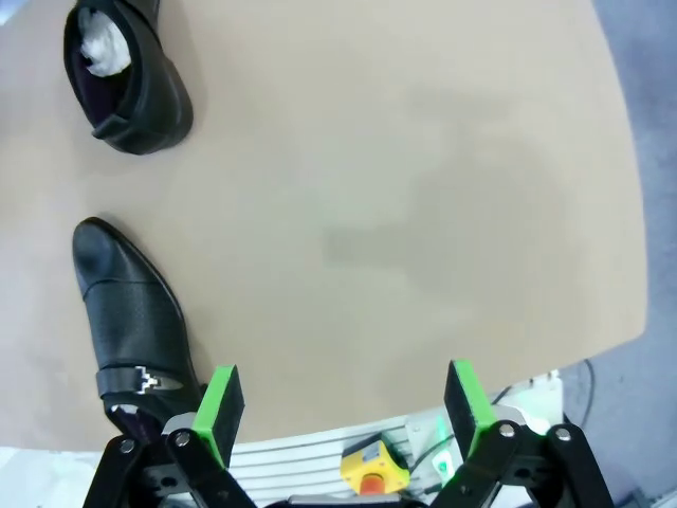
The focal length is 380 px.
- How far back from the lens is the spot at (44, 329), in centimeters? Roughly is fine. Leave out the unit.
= 38
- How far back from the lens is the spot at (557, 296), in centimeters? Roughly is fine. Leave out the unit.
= 32
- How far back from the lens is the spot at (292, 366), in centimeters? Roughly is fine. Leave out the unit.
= 36
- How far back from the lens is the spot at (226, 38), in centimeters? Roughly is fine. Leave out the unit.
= 28
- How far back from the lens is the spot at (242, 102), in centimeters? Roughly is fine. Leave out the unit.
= 30
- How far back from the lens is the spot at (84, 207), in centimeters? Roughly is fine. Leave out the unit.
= 33
